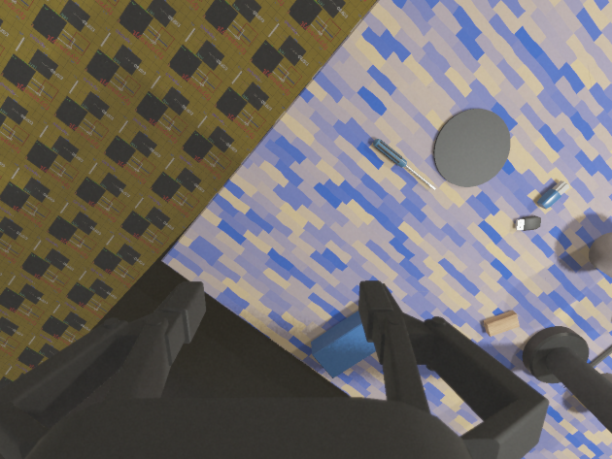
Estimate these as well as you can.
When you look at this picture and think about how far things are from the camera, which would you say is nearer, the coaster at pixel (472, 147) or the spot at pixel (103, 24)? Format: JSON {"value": "coaster at pixel (472, 147)"}
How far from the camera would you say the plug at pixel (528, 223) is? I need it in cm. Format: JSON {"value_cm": 47.4}
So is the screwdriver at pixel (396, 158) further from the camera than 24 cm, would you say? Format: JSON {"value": true}
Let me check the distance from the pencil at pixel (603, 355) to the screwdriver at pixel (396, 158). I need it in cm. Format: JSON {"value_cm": 45.9}
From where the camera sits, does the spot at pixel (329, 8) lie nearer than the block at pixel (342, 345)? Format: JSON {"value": false}
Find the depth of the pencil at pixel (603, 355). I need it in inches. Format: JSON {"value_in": 21.6}
